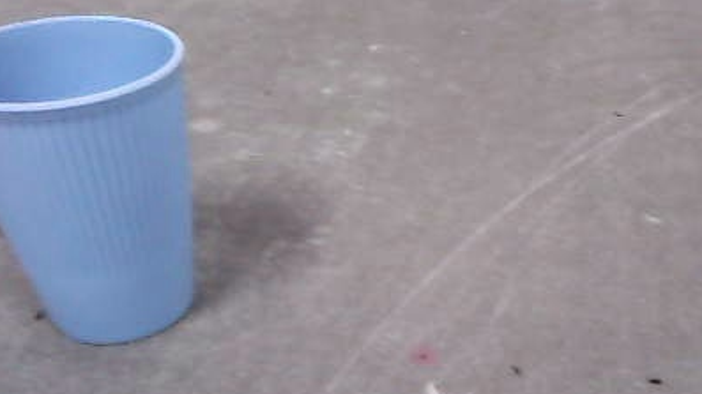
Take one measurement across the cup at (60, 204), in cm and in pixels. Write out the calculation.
Physical size ~ 12.1 cm
Endpoints: (50, 17), (68, 335)
Apparent size = sqrt((68 - 50)**2 + (335 - 17)**2) = 319 px
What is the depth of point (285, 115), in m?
0.48
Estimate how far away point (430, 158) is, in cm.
44.1
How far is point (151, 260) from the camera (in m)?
0.30
